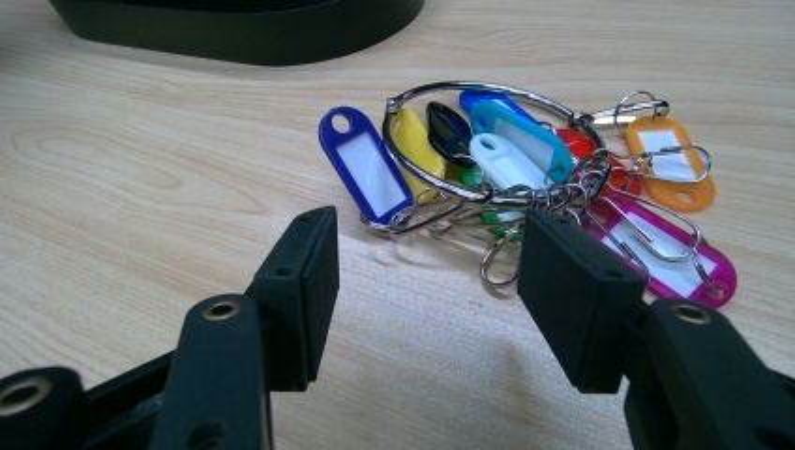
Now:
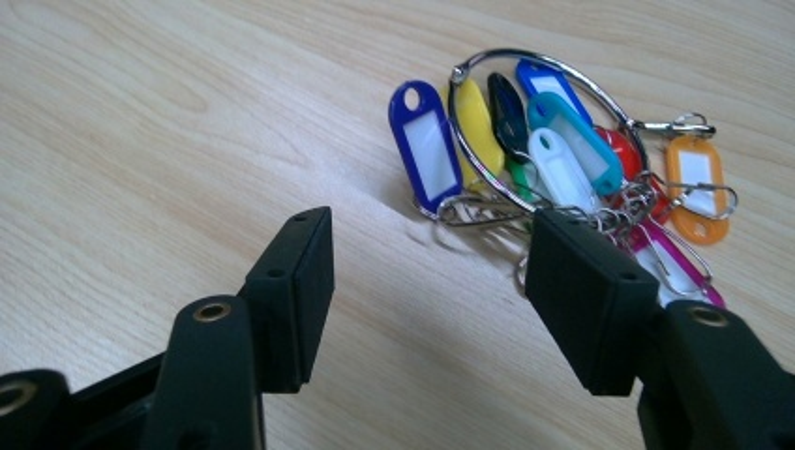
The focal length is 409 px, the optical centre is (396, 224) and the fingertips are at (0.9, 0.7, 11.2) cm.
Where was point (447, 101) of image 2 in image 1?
[382, 126]
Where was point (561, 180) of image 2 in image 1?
[508, 172]
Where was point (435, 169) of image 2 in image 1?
[379, 186]
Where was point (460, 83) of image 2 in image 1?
[395, 112]
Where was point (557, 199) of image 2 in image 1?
[504, 187]
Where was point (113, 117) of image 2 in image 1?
[100, 205]
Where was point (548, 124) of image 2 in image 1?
[491, 131]
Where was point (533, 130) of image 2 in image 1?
[473, 137]
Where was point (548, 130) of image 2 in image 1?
[489, 134]
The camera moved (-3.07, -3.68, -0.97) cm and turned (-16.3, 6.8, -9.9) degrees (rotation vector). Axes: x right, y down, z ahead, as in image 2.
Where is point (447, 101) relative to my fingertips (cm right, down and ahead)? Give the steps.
In image 1: (382, 126)
Lens distortion: small
Without the rotation = (382, 126) rotated by (16.3, -6.8, 9.9) degrees = (359, -17)
Parallax in y = -17 - 101 = -118 px
Pixels from centre = -17 - 224 = -241 px
Depth = (focal length * move down - pixels from centre * move ahead) / parallax = (409 * (-3.68) - (-241) * (-0.97)) / (-118) = (-1505.12 - 233.77) / (-118) = -1738.89 / (-118) = 14.7 cm
Right of the camera = (x - centre x) * depth / focal length = (447 - 396) * 14.7 / 409 = 1.8 cm
Down from the camera = (y - centre y) * depth / focal length = (101 - 224) * 14.7 / 409 = -4.4 cm
Offset = (right, down, depth) - fingertips = (1.8, -4.4, 14.7) - (0.9, 0.7, 11.2) = (0.9, -5.1, 3.5) cm
Between the fingers? no
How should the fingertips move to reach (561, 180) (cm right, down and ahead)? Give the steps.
In image 1: (508, 172)
Lens distortion: small
Without the rotation = (508, 172) rotated by (16.3, -6.8, 9.9) degrees = (481, 67)
Parallax in y = 67 - 180 = -113 px
Pixels from centre = 67 - 224 = -157 px
Depth = (focal length * move down - pixels from centre * move ahead) / parallax = (409 * (-3.68) - (-157) * (-0.97)) / (-113) = (-1505.12 - 152.29) / (-113) = -1657.41 / (-113) = 14.7 cm
Right of the camera = (x - centre x) * depth / focal length = (561 - 396) * 14.7 / 409 = 5.9 cm
Down from the camera = (y - centre y) * depth / focal length = (180 - 224) * 14.7 / 409 = -1.6 cm
Offset = (right, down, depth) - fingertips = (5.9, -1.6, 14.7) - (0.9, 0.7, 11.2) = (5.0, -2.3, 3.5) cm
Between the fingers? no
